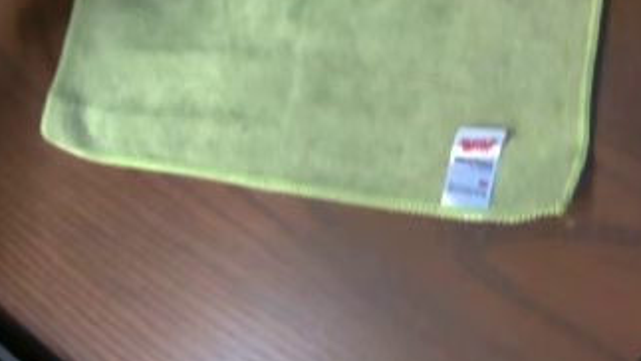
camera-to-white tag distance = 12 inches
